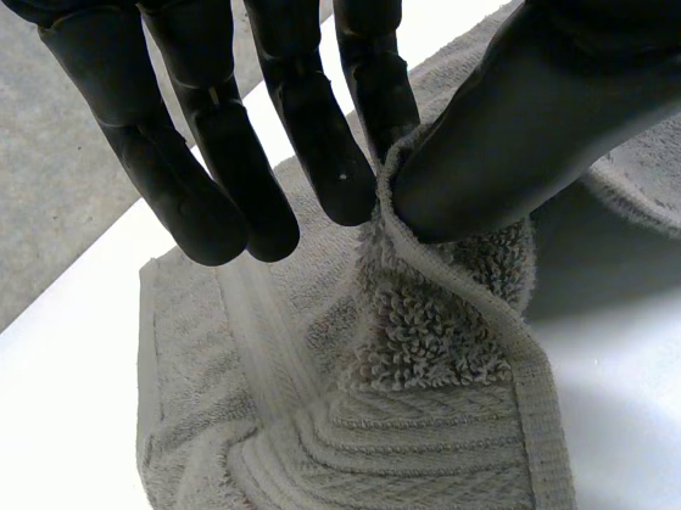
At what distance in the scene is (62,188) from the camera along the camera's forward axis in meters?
0.559

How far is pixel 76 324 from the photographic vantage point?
420mm

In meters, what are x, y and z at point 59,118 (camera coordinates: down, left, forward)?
(-0.155, 0.320, 0.547)

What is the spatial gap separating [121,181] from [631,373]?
589mm

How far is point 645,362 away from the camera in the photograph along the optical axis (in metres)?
0.161

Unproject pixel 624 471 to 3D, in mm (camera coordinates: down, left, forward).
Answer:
(67, -87, 143)

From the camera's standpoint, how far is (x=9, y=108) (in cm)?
51.8

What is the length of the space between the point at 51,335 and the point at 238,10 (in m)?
0.480

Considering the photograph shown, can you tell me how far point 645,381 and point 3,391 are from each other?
1.527 feet

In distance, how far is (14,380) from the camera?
409 millimetres

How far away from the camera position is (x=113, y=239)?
54.7cm

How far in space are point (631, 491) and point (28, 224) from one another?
1.990 ft

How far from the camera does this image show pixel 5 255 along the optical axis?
0.533 m

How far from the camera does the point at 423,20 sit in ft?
1.639

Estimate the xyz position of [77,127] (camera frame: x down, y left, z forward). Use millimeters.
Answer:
(-149, 306, 560)

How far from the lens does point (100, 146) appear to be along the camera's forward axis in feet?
1.896
